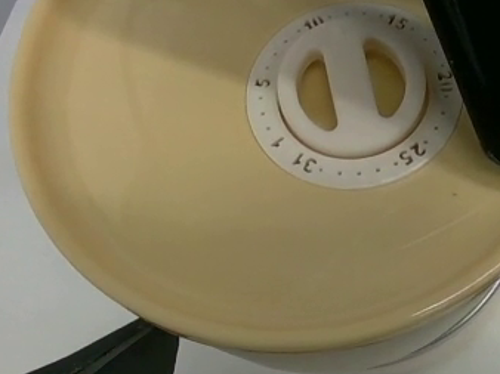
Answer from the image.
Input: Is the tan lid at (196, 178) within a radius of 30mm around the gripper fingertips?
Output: no
